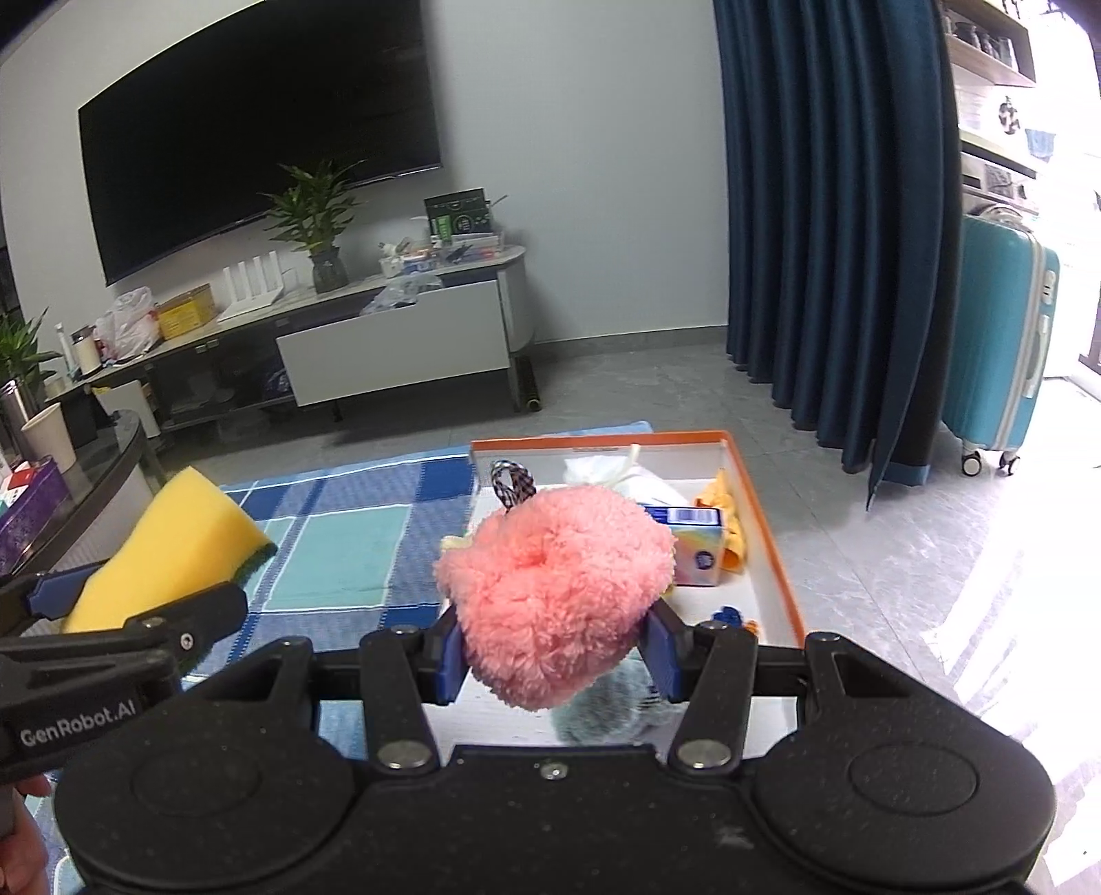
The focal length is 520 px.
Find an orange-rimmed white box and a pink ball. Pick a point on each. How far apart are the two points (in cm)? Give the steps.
Orange-rimmed white box: pixel (686, 458), depth: about 44.3 cm
Pink ball: pixel (556, 582), depth: about 11.4 cm
Difference across the image: about 12.4 cm
Depth difference = 44.3 - 11.4 = 32.9 cm
Total distance = sqrt(difference across the image^2 + depth difference^2) = sqrt(12.4^2 + 32.9^2) = 35.2 cm
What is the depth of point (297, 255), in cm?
143.4
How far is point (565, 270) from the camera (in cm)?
161.3
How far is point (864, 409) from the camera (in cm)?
97.6
